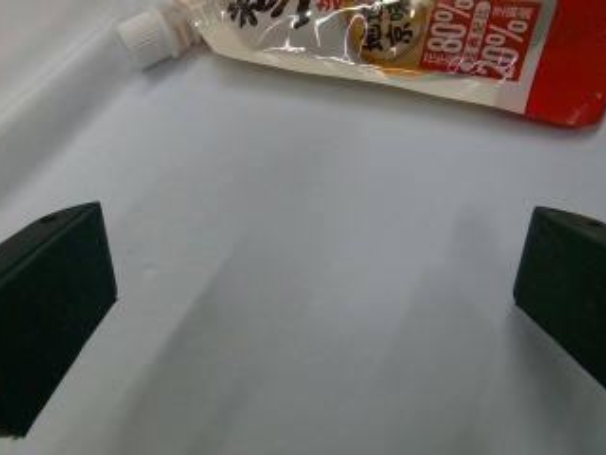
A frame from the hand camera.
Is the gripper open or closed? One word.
Open
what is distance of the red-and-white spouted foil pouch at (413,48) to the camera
The distance from the camera to the red-and-white spouted foil pouch at (413,48) is 5.2 in.
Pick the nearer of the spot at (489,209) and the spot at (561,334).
Weighing the spot at (489,209) against the spot at (561,334) for camera distance, the nearer is the spot at (561,334).
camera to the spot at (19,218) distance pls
The z-distance from the camera to the spot at (19,218) is 5.5 in.
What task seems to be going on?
A gripper seems to be getting ready to pick up a packaged item from a white surface.
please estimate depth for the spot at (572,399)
Seen from the camera, the spot at (572,399) lies at a depth of 3.8 in.
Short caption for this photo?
Gripper near a spouted pouch
